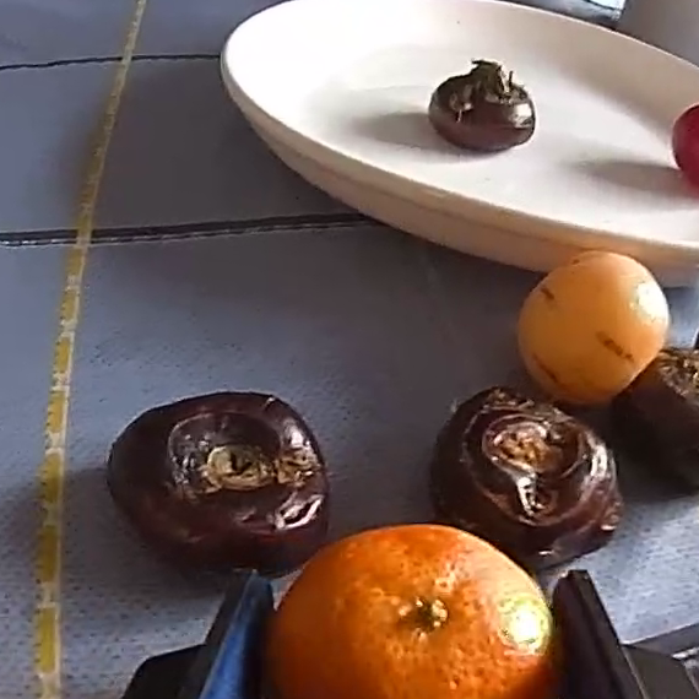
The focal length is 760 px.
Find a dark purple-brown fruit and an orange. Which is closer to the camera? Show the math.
Dark purple-brown fruit: at (220, 480), depth ≈ 14.7 cm
Orange: at (410, 651), depth ≈ 9.6 cm
Comparison: 9.6 < 14.7
Closer to the camera: orange
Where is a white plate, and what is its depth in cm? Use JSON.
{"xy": [335, 76], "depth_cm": 31.6}
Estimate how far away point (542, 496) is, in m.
0.16
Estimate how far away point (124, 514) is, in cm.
14.5
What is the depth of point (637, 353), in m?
0.18
